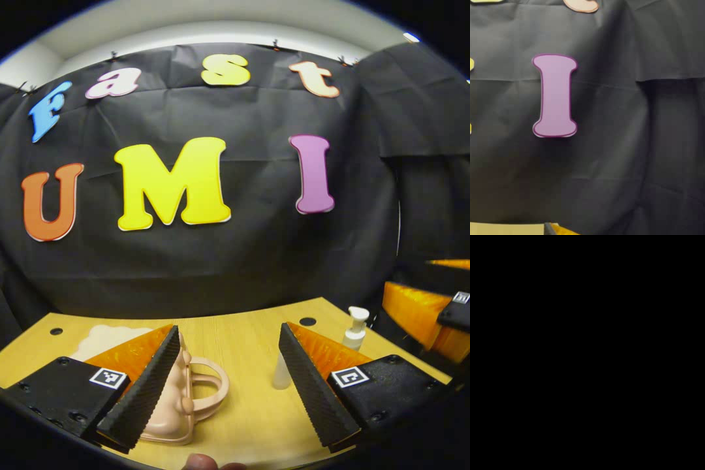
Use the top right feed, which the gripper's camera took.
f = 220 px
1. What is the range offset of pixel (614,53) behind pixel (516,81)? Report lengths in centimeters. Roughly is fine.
16 cm
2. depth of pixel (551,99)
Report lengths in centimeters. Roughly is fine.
73 cm
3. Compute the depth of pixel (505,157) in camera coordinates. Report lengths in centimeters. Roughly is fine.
67 cm
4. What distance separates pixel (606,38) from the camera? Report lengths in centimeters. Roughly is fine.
84 cm
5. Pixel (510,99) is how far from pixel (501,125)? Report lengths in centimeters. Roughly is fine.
11 cm
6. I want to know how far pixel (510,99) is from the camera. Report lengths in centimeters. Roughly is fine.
69 cm
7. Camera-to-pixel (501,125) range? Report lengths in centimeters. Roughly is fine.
67 cm
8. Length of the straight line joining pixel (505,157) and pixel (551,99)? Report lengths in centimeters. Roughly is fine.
28 cm
